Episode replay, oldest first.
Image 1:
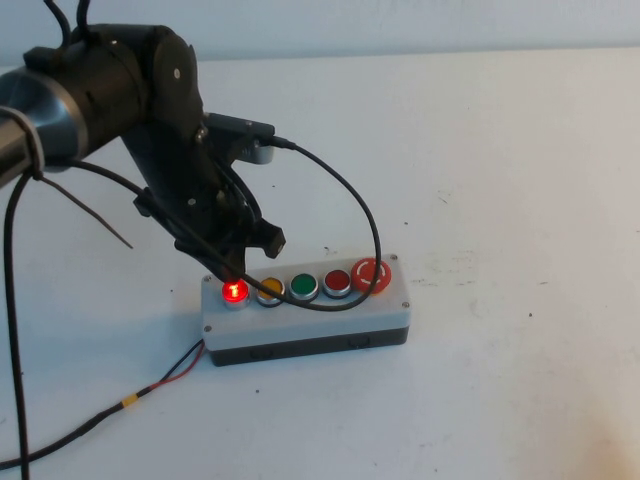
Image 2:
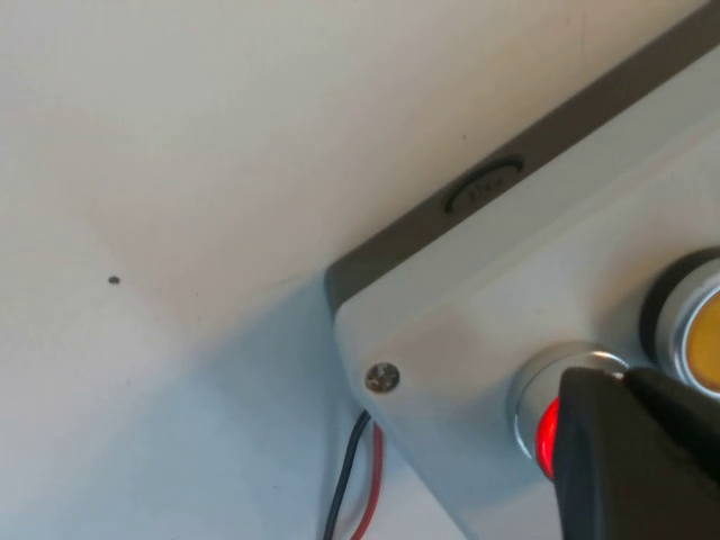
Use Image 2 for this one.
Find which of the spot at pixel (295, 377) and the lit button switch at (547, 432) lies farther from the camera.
The spot at pixel (295, 377), I'd say.
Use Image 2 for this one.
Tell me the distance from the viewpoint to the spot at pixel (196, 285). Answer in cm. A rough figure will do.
Maybe 21 centimetres.
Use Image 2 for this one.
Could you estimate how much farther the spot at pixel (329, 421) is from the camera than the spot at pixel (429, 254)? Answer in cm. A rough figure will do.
8 centimetres behind.
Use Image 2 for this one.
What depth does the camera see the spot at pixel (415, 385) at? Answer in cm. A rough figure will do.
Depth: 13 centimetres.
